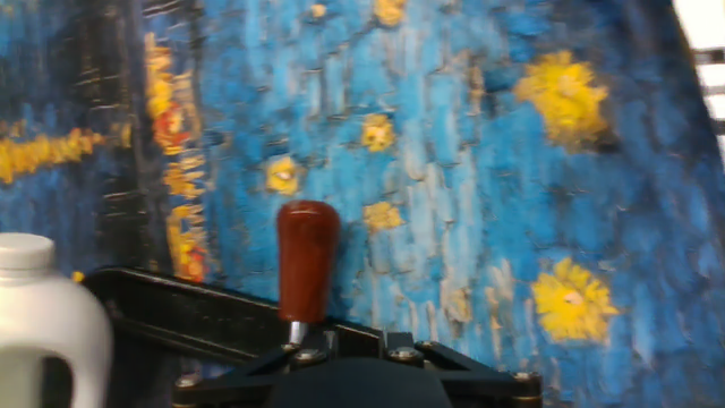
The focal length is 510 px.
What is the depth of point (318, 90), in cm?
34.0
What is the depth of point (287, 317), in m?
0.306
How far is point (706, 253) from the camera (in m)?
0.287
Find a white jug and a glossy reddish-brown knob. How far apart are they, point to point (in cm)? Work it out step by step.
White jug: pixel (53, 319), depth ≈ 31.1 cm
Glossy reddish-brown knob: pixel (308, 220), depth ≈ 30.0 cm
Gap in the image plane ≈ 16.6 cm
Depth gap = 31.1 − 30.0 = 1.1 cm
Total distance = √(gap in the image plane² + depth gap²) = √(16.6² + 1.1²) = 16.6 cm
